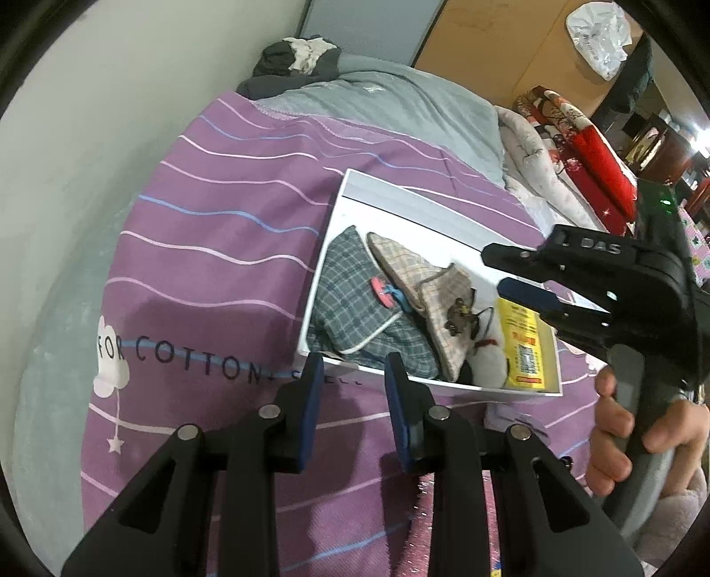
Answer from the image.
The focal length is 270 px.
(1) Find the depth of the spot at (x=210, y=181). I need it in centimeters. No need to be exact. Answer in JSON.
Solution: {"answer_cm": 21}
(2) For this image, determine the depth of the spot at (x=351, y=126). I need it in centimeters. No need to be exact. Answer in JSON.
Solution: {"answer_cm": 35}
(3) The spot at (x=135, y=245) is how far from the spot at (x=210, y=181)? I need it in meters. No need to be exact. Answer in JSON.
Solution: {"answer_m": 0.09}
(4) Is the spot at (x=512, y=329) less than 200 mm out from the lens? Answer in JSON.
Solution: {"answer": false}
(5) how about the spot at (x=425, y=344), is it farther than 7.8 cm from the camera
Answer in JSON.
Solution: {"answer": true}
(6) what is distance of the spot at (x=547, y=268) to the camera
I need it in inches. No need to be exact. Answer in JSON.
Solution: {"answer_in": 5}
